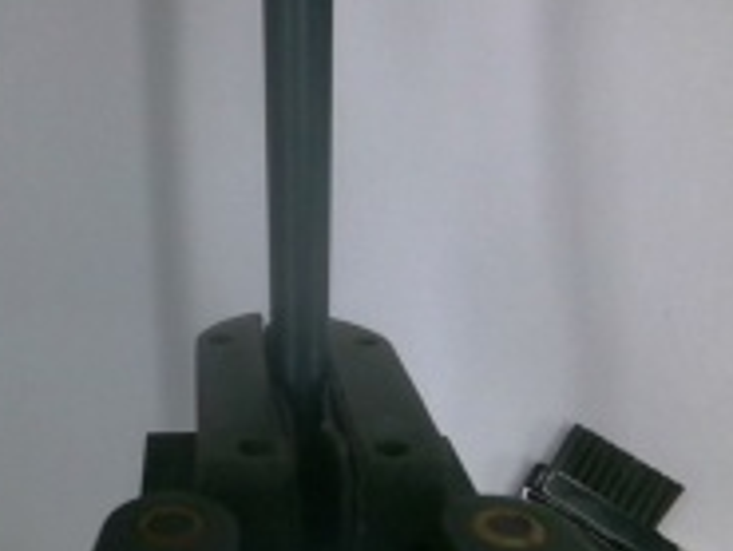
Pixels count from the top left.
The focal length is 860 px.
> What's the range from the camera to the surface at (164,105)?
~17.5 centimetres
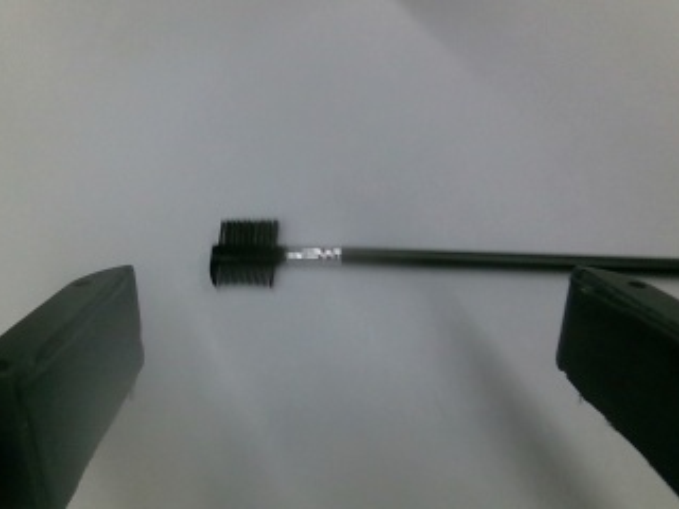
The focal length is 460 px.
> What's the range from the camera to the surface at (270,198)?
~17.6 centimetres
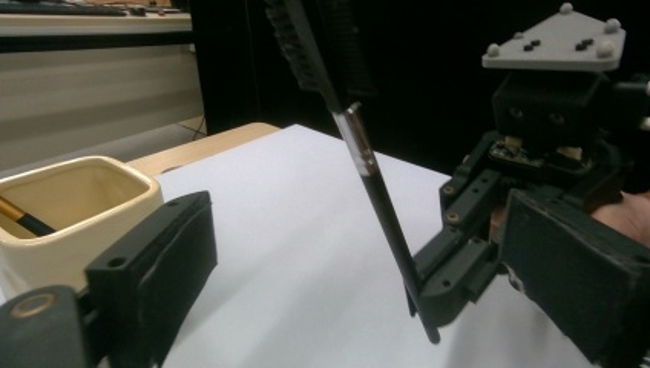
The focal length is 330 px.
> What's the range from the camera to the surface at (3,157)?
~115.3 centimetres
